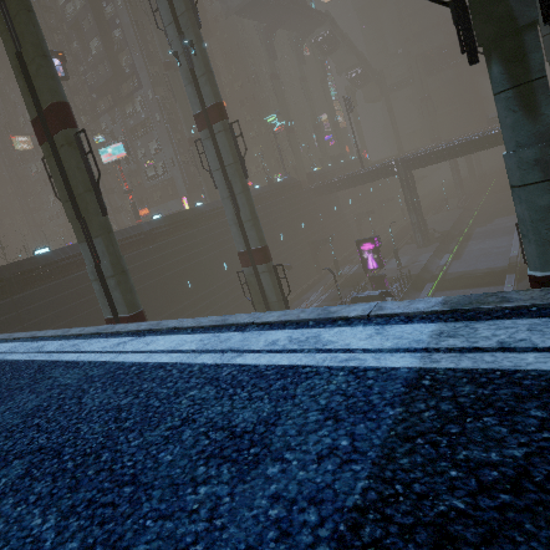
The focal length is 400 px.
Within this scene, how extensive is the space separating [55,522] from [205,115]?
24139mm

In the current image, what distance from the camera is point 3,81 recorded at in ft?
211

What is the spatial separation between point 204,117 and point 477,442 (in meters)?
24.4

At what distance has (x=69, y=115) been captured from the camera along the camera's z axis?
1471 cm

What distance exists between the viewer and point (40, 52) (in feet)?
46.1

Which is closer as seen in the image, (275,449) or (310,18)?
(275,449)

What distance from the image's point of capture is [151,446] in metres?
2.45

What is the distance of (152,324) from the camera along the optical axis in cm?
538

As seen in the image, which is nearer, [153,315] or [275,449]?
[275,449]

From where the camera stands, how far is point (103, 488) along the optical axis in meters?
2.16

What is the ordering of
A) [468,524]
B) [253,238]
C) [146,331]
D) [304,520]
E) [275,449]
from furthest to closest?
1. [253,238]
2. [146,331]
3. [275,449]
4. [304,520]
5. [468,524]

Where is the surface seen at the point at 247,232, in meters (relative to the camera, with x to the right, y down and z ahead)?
(-1.89, -2.74, 24.82)

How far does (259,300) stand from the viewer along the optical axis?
2615 cm

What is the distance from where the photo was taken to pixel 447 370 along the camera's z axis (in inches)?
95.6

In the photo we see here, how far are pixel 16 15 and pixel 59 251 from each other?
17.0 m

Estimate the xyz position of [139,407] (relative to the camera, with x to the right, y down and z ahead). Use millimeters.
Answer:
(-1056, 1017, 3016)

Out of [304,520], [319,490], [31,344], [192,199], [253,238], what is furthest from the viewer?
[192,199]

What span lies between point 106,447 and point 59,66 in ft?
132

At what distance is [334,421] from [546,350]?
121cm

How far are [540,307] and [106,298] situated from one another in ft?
53.5

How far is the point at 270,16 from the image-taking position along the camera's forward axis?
59.1 m

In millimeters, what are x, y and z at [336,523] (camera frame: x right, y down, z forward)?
(220, 940, 1604)

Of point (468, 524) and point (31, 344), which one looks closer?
point (468, 524)
